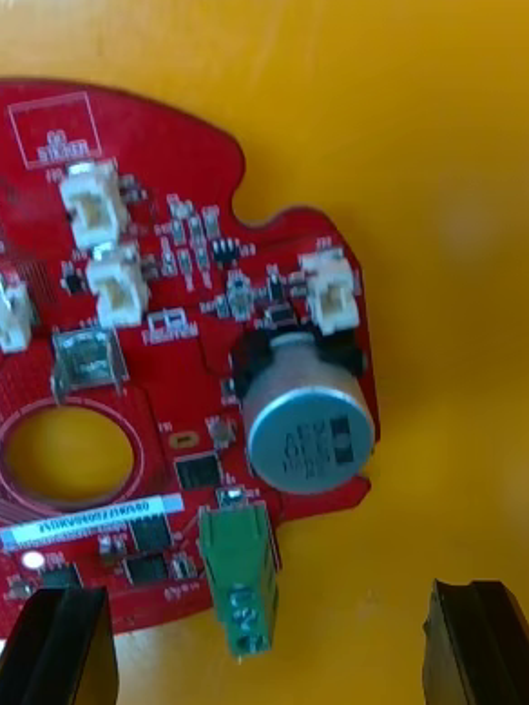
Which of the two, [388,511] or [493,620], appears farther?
[388,511]

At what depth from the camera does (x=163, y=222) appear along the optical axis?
0.294 feet

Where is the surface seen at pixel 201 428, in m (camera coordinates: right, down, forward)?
(-0.009, 0.011, 0.106)

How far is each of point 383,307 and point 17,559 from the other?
0.069 meters

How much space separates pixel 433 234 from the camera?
10.6 cm

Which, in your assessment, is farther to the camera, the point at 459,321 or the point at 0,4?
the point at 459,321

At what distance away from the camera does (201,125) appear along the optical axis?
8.4cm

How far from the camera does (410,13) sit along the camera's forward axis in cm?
9.4

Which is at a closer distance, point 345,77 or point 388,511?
point 345,77

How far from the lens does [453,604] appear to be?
99mm

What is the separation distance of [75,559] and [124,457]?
0.019 metres

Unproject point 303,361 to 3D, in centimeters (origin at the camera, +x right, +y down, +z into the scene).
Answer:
(0.5, 0.1, 9.0)

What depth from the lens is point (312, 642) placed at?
0.131 meters

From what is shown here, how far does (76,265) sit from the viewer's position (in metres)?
0.091

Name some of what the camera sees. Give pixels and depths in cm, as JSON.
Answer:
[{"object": "red circuit board", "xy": [185, 252], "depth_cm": 9.2}]

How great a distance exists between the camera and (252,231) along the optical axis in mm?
92
